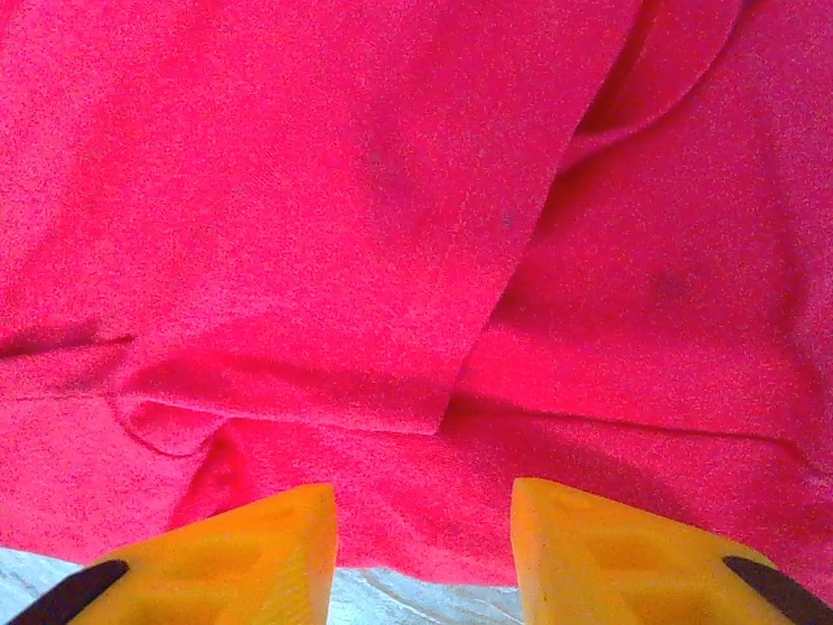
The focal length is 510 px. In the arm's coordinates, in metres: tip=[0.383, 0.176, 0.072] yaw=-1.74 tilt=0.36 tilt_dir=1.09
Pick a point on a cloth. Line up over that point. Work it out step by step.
Cloth: at (411, 254)
Going straight down, the gripper lands at: (481, 393)
Offset right in the image ≈ -0.019 m
Offset up in the image ≈ 0.036 m
Image right, in the arm's axes = (cos(yaw), sin(yaw)) = (cos(-1.74), sin(-1.74)) = (-0.168, -0.986)
Image up, in the arm's axes = (-sin(yaw), cos(yaw)) = (0.986, -0.168)
Move = offset right * image right + offset up * image up = -0.019 * (-0.168, -0.986) + 0.036 * (0.986, -0.168) = (0.039, 0.013) m
New position = tip + move = (0.383, 0.176) + (0.039, 0.013) = (0.422, 0.189) m
Length of the move = sqrt(0.039^2 + 0.013^2) = 0.041 m
Lined up to begin with (within 0.02 m)? 0.041 >= 0.02, so no
